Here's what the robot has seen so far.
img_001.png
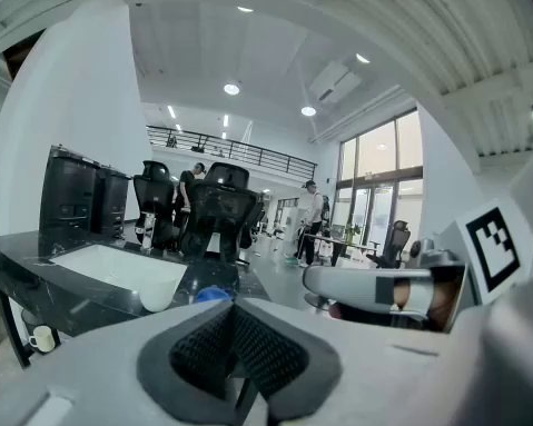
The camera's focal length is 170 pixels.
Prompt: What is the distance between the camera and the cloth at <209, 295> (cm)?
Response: 36.6 cm.

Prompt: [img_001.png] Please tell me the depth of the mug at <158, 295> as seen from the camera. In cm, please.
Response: 26.6 cm.

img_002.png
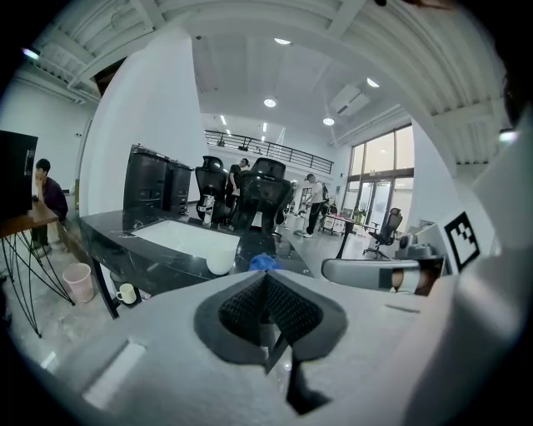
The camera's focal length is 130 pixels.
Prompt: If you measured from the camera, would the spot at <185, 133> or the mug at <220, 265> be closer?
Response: The mug at <220, 265>.

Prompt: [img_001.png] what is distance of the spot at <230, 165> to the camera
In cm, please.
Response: 112.4 cm.

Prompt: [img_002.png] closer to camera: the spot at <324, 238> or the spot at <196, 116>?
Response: The spot at <196, 116>.

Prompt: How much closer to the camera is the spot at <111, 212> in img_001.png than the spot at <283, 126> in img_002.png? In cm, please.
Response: 381.8 cm.

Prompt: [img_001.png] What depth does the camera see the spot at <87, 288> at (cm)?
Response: 22.6 cm.

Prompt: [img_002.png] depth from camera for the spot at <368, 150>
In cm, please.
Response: 442.9 cm.

